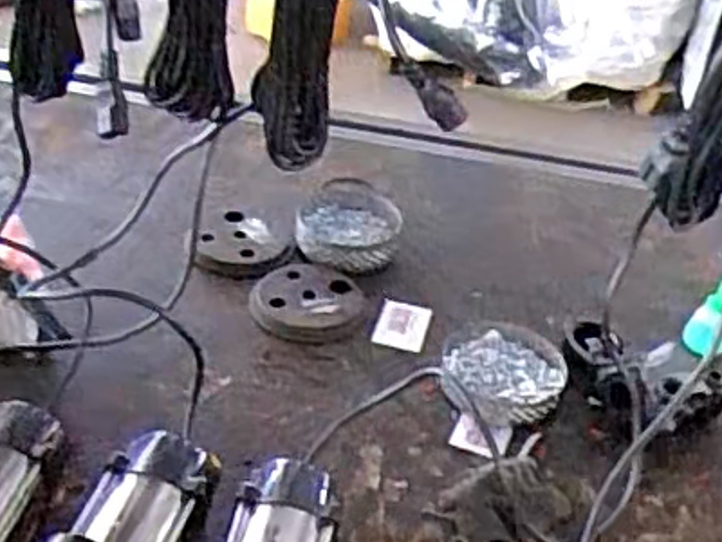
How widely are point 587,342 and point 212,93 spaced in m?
0.511

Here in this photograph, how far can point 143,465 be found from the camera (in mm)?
875

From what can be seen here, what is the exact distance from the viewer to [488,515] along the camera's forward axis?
0.963m

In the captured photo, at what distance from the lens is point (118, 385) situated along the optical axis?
1059 millimetres

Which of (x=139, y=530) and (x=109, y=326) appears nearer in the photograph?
(x=139, y=530)

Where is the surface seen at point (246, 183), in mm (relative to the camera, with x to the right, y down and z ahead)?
(-157, -120, 1413)

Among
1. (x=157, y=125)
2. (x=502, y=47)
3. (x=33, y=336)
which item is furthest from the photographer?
(x=157, y=125)

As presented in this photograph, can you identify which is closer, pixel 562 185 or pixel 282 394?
pixel 282 394

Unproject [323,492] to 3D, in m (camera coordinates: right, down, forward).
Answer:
(-0.031, 0.186, 0.879)

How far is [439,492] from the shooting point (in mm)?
977

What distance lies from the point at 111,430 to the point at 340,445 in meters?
0.235

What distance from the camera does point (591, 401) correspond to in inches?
42.77

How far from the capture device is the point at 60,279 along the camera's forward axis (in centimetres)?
101.5

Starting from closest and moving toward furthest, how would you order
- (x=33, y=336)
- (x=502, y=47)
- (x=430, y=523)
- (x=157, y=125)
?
(x=502, y=47) → (x=430, y=523) → (x=33, y=336) → (x=157, y=125)

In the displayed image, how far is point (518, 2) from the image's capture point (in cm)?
74.5

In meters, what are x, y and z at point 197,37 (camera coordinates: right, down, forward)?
(-0.135, -0.193, 0.850)

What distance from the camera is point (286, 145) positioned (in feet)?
3.024

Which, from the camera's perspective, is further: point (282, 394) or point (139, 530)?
point (282, 394)

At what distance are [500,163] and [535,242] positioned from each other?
217 mm

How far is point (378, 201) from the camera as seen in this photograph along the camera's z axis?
1.346 metres

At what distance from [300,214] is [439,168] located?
26.4 cm

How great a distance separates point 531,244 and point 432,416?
0.373 meters

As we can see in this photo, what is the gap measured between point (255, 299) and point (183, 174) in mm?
213
